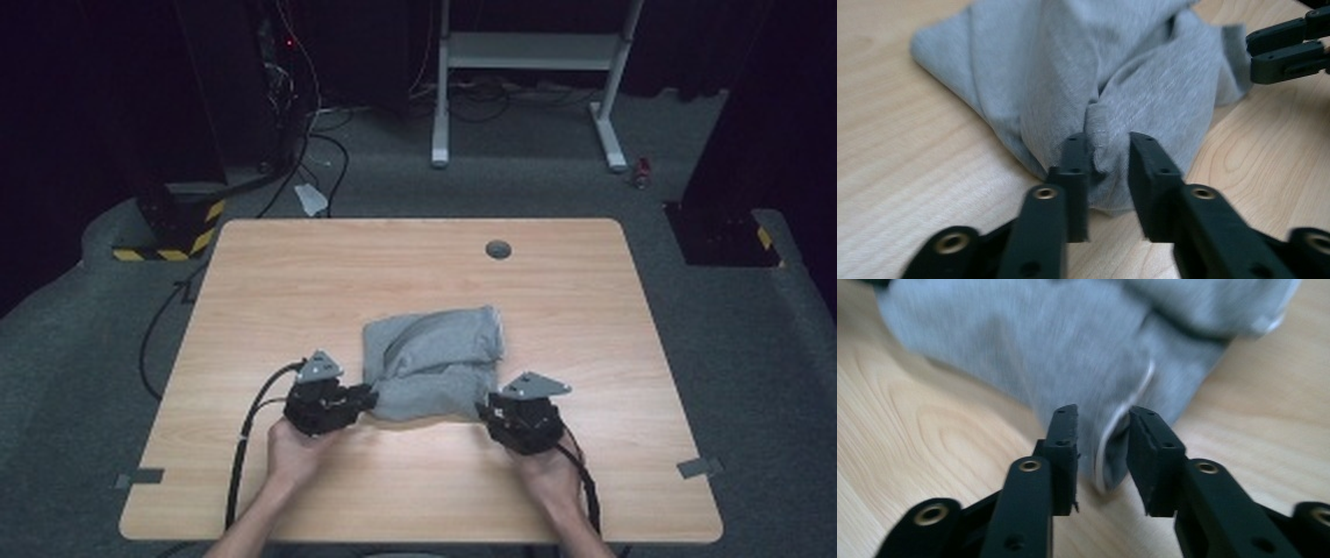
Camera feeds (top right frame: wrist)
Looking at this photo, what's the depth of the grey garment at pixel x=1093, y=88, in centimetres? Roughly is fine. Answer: About 13 centimetres from the camera.
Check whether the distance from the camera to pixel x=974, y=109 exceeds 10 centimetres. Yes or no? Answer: Yes.
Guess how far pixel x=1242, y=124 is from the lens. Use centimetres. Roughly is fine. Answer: Roughly 20 centimetres from the viewpoint.
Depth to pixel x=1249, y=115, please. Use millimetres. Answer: The camera is 210 millimetres from pixel x=1249, y=115.
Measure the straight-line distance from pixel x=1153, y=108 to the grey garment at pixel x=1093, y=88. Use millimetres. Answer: That's roughly 37 millimetres.
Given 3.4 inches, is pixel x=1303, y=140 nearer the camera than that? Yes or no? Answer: No.
